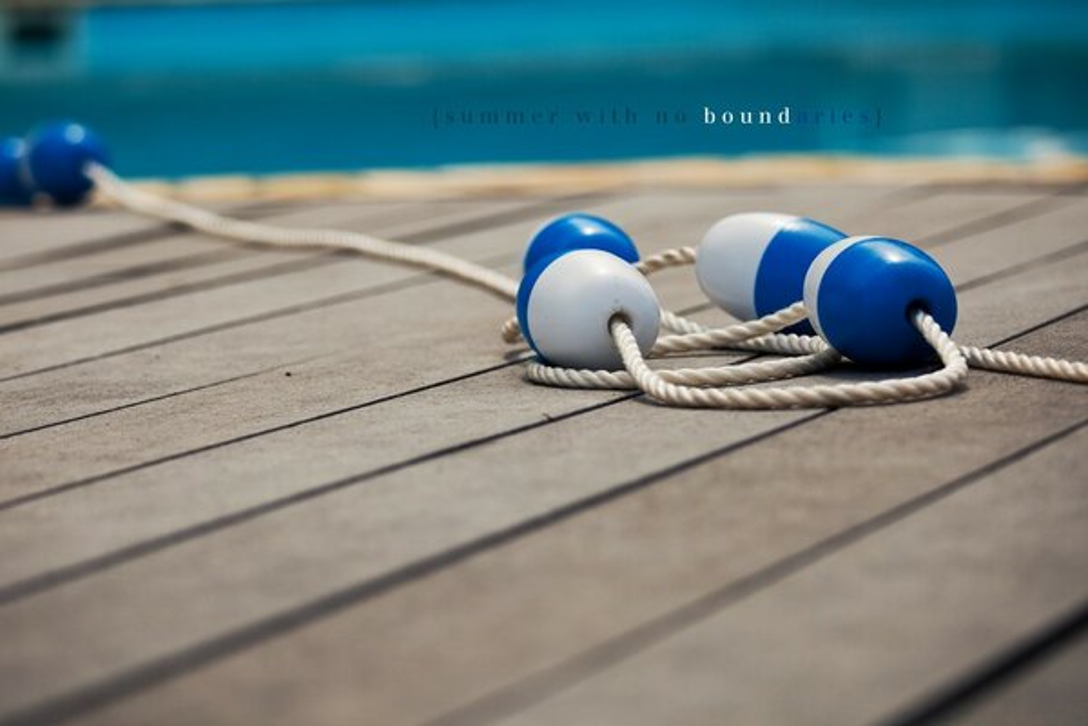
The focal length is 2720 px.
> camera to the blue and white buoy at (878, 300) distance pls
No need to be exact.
around 5ft
